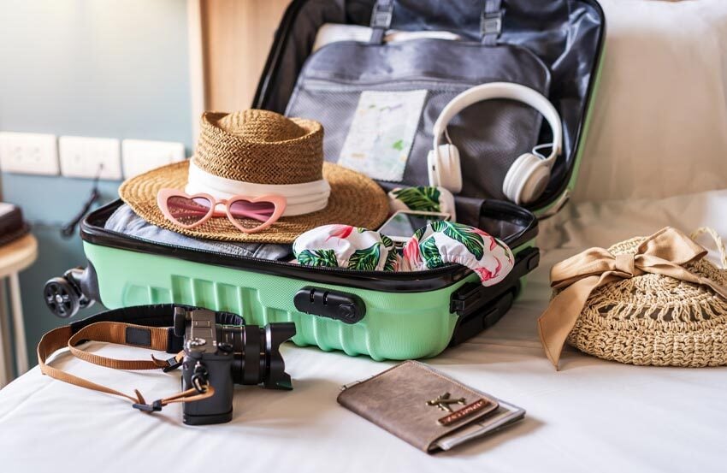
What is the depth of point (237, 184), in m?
0.94
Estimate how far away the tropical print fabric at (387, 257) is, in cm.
80.3
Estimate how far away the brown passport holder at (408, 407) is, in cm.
71.1
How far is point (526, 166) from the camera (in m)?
1.09
